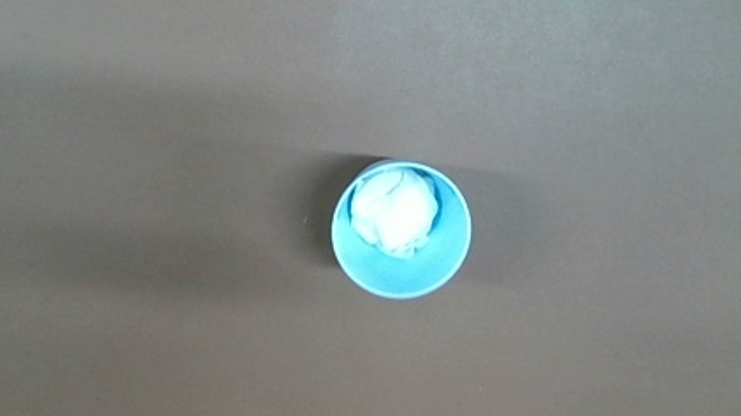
I'd like to know the width of the blue cup at [390, 278]. -> It's about 8.5 cm across.
